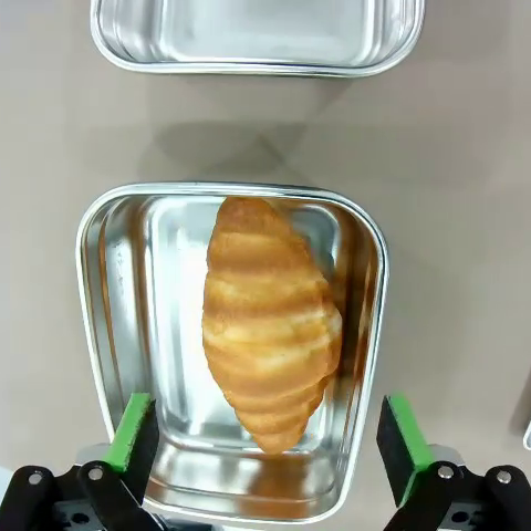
Report the vector from the camera to the bread as three numbers in cm, with axes x right, y down, z forward.
=> (-0.2, 2.1, 17.4)
